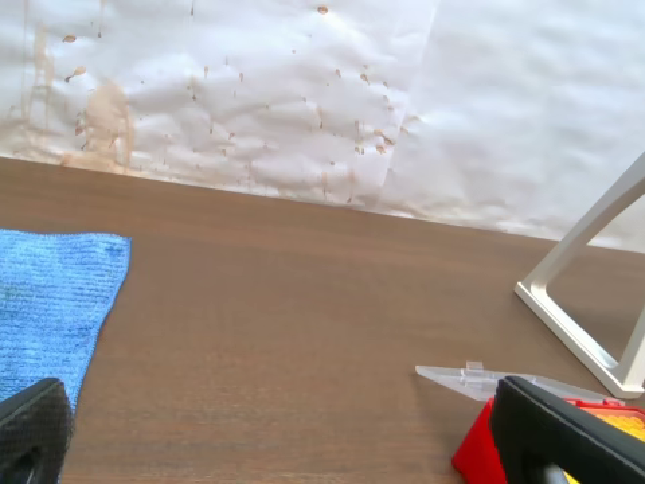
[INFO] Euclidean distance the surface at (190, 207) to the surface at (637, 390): 49.6 cm
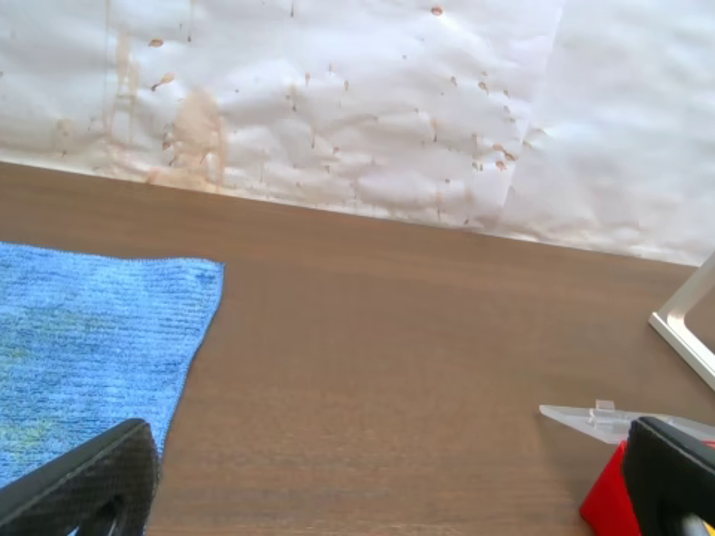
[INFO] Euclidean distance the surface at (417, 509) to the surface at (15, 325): 29.8 cm
